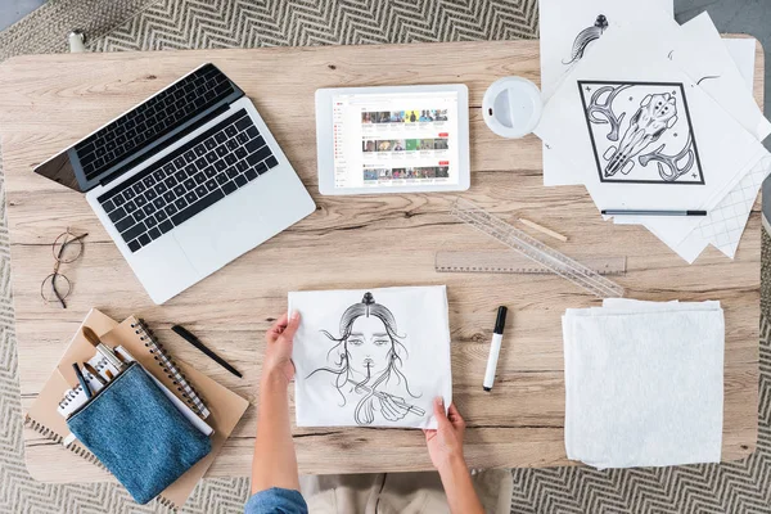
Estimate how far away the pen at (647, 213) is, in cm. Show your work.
Edge pixels: (600, 212), (707, 213)
Real size across the line of sight: about 16.9 cm
Size in pixels = sqrt((707 - 600)^2 + (213 - 212)^2) = 107 px
Focal length: about 600 px
Depth = focal length * real size / size in pixels = 600 * 16.9 / 107 = 94.8 cm
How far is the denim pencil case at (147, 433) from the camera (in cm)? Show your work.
Edge pixels: (99, 390), (180, 477)
Real size across the line of sight: about 18.3 cm
Size in pixels = sqrt((180 - 99)^2 + (477 - 390)^2) = 119 px
Depth = focal length * real size / size in pixels = 600 * 18.3 / 119 = 92.3 cm
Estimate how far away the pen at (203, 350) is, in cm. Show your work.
Edge pixels: (173, 325), (242, 376)
Real size across the line of sight: about 13.8 cm
Size in pixels = sqrt((242 - 173)^2 + (376 - 325)^2) = 86 px
Depth = focal length * real size / size in pixels = 600 * 13.8 / 86 = 96.3 cm
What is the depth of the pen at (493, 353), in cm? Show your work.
Edge pixels: (503, 305), (487, 391)
Real size across the line of sight: about 13.9 cm
Size in pixels = sqrt((503 - 487)^2 + (391 - 305)^2) = 87 px
Depth = focal length * real size / size in pixels = 600 * 13.9 / 87 = 95.9 cm
